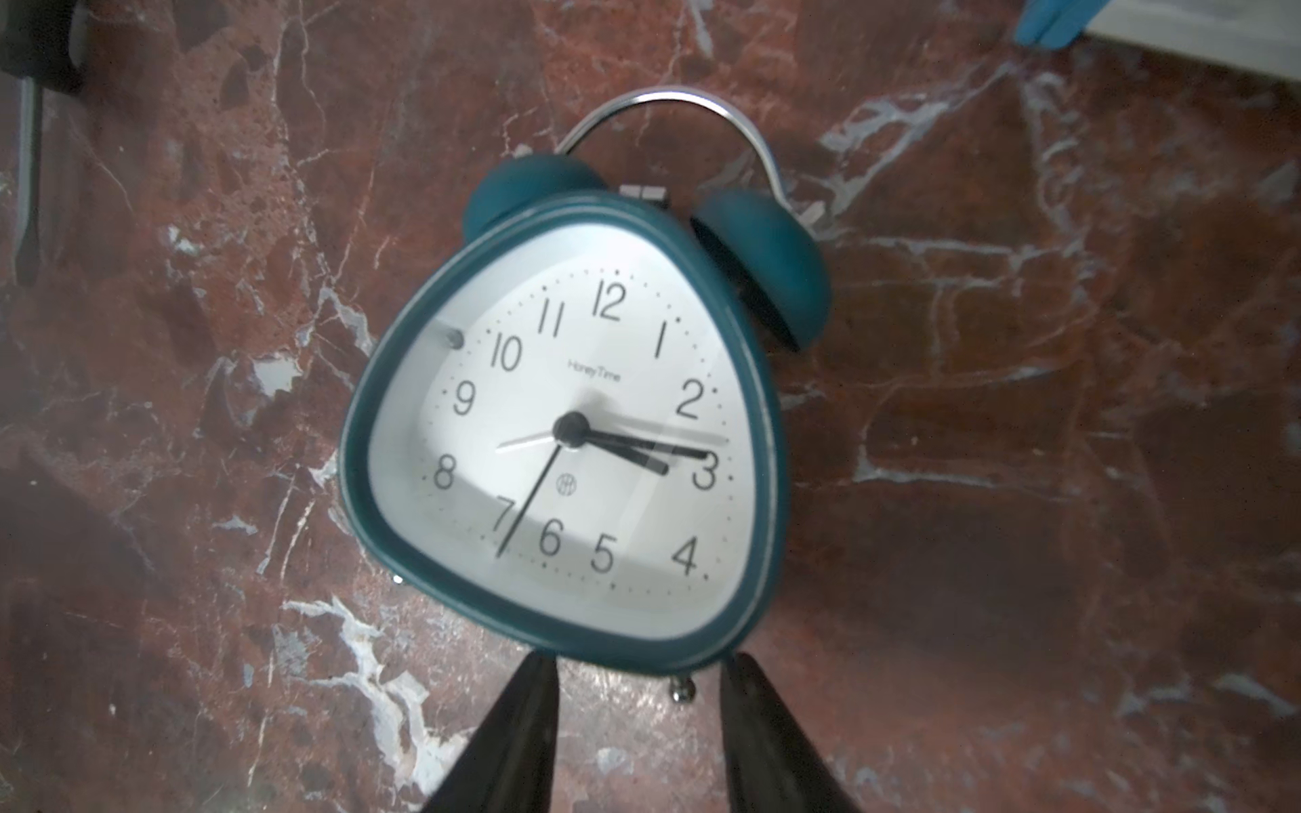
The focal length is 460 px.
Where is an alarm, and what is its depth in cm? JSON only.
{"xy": [562, 447], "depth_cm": 8.8}
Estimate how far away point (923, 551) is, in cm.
11.8
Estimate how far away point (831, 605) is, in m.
0.124
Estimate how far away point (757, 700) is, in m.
0.076
